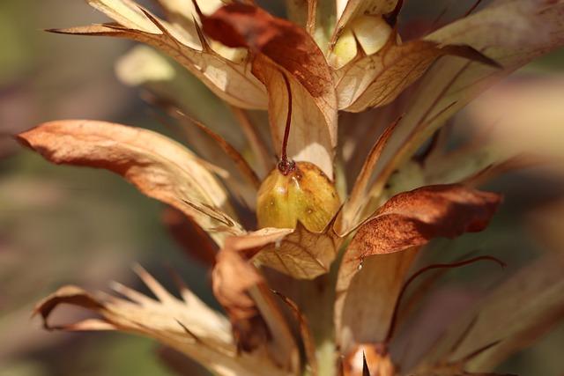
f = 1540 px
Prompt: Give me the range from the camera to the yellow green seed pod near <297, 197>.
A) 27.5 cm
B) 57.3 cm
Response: A)

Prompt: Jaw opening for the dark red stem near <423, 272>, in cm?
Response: 0.1 cm

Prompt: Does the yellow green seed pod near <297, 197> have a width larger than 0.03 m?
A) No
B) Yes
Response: A)

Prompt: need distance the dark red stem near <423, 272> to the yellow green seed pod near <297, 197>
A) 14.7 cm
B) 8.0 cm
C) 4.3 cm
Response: C)

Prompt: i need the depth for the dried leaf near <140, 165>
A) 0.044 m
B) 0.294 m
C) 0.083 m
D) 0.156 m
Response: B)

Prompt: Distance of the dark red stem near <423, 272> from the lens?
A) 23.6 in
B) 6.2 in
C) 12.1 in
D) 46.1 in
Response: C)

